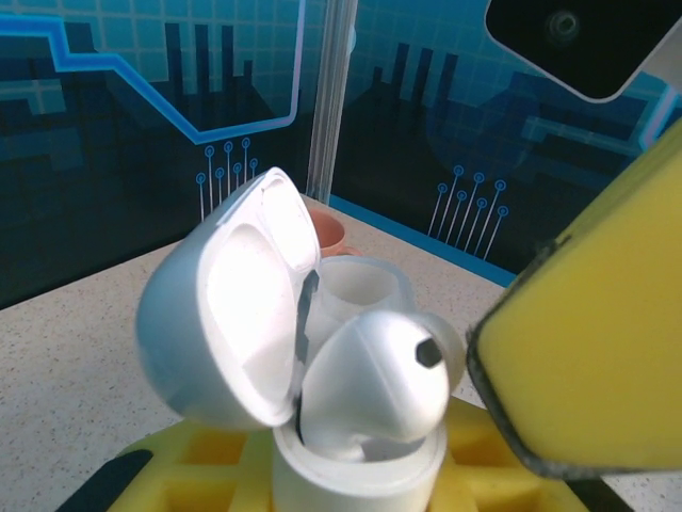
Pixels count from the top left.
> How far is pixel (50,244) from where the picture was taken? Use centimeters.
around 48.9 cm
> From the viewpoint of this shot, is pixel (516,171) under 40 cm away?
no
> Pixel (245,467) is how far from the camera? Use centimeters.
around 6.0 cm
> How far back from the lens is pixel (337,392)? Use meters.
around 0.045 m
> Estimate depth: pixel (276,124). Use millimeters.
around 719 mm
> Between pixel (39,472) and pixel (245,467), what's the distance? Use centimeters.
around 37.8 cm
